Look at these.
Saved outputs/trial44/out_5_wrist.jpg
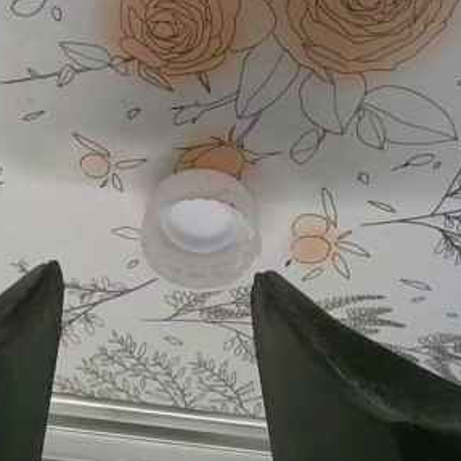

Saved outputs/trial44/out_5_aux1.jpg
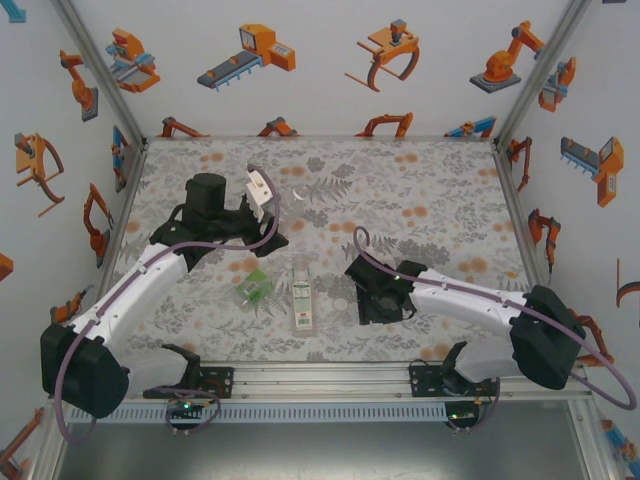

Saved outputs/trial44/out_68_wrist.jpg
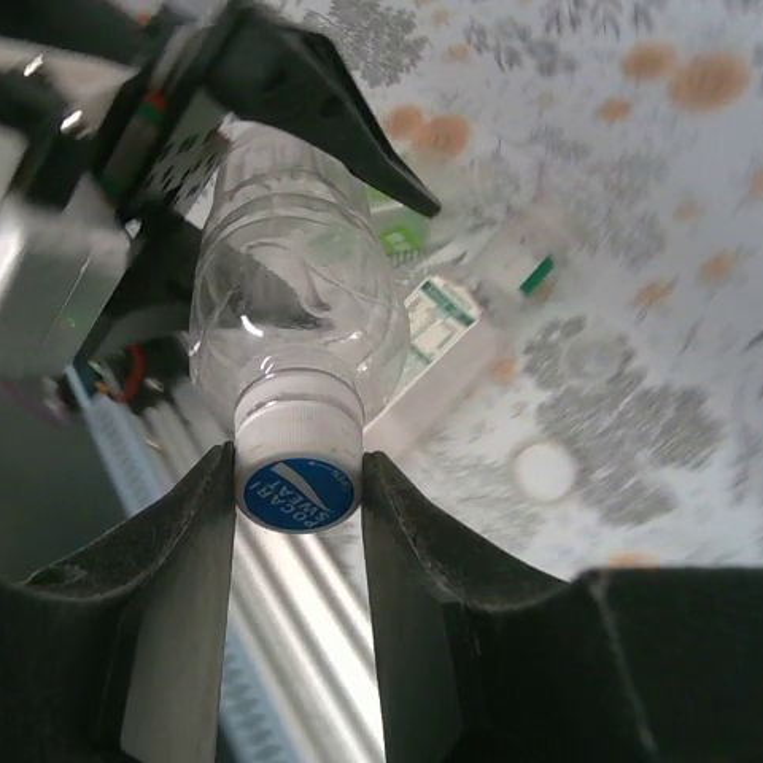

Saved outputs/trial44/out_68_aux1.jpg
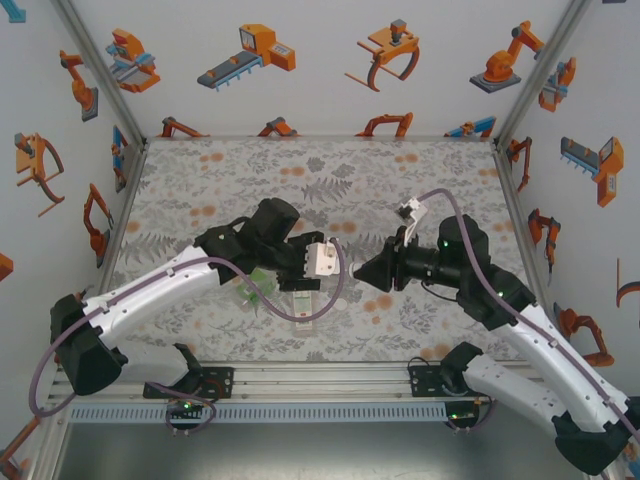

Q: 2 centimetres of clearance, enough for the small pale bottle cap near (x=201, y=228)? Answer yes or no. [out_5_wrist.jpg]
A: no
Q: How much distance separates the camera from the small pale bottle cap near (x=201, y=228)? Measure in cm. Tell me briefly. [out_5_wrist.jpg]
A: Around 17.0 centimetres.
